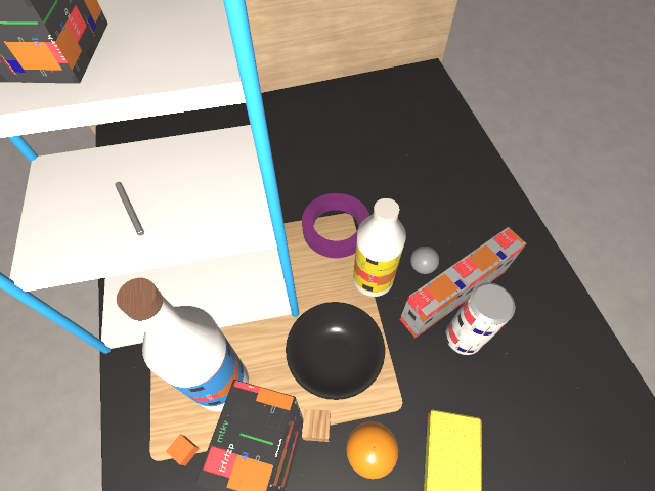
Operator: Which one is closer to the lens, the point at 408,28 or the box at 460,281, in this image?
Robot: The box at 460,281.
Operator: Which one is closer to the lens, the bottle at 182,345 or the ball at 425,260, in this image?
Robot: The bottle.
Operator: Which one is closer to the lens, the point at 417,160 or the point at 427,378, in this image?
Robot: The point at 427,378.
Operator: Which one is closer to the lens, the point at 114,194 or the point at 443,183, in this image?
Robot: The point at 114,194.
